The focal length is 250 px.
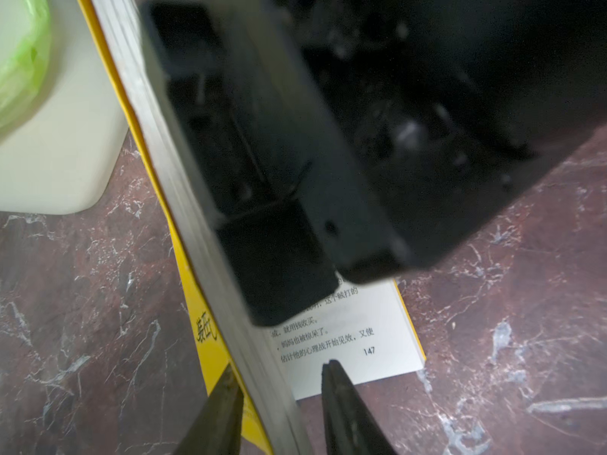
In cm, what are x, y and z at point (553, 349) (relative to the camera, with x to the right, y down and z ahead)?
(12.1, 5.6, 13.6)

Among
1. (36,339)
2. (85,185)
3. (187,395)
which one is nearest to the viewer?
(187,395)

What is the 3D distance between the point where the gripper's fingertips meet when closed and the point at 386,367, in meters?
0.084

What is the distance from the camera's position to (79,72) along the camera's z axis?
7.28 inches

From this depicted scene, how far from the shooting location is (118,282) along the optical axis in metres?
0.232

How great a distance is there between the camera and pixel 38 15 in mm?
147

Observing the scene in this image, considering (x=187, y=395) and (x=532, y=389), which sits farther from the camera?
(x=187, y=395)

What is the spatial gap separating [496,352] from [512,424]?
3.3 cm

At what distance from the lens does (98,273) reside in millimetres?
242

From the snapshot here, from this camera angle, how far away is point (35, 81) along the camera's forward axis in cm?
15.5

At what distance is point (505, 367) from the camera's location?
5.52 inches

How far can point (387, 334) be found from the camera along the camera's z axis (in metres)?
0.153

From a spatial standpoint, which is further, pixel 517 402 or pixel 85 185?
pixel 85 185

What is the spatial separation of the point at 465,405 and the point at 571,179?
4.78 inches

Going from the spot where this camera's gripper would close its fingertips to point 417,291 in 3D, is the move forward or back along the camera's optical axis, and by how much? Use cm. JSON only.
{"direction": "forward", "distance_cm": 6.0}

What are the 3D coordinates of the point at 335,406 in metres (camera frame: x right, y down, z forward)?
(0.009, 0.049, 0.075)

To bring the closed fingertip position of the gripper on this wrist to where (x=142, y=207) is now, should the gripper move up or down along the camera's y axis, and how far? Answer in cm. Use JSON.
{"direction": "up", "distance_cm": 6.8}

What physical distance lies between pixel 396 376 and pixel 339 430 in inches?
3.87

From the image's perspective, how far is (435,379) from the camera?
149 millimetres

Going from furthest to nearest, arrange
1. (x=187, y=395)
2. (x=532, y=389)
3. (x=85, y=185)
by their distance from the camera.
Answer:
(x=85, y=185), (x=187, y=395), (x=532, y=389)

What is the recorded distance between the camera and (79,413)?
23.5cm

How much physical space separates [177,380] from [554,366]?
0.792 ft

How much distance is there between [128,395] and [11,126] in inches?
8.66

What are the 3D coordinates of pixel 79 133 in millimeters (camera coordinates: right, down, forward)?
(-192, -76, 202)

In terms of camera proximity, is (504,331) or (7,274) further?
(7,274)

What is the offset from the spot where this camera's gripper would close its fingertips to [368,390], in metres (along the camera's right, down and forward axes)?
(0.046, 0.042, 0.063)

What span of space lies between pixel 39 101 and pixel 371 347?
277mm
